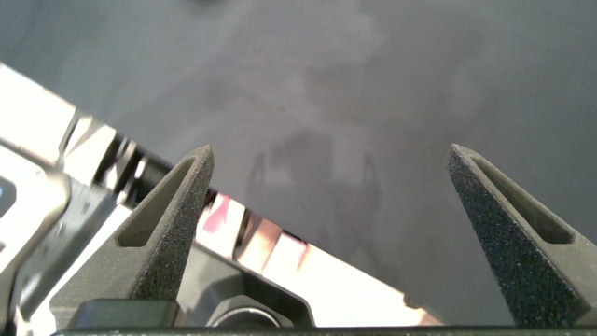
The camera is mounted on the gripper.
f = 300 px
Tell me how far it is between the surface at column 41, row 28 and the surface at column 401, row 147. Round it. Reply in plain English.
The direct distance between the surface at column 41, row 28 and the surface at column 401, row 147 works out to 14 inches.
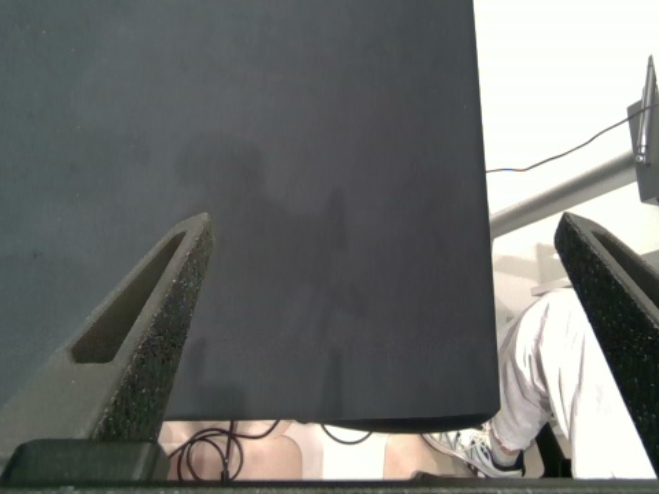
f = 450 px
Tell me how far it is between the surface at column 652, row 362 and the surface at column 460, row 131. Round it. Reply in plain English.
The direct distance between the surface at column 652, row 362 and the surface at column 460, row 131 works out to 15 inches.
